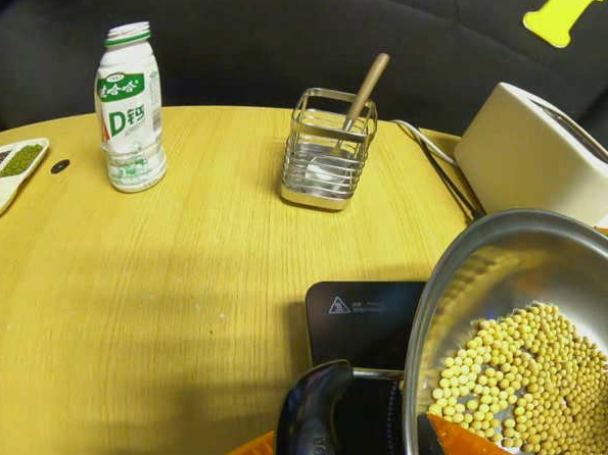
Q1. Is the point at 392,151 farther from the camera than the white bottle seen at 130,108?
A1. Yes.

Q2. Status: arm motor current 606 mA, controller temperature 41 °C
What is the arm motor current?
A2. The arm motor current is 606 mA.

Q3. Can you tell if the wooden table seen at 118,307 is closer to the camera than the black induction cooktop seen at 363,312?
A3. No.

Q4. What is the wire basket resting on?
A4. The wire basket is resting on the wooden table.

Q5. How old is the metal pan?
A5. I can't tell the pan's age from the photo.

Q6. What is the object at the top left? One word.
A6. Bottle

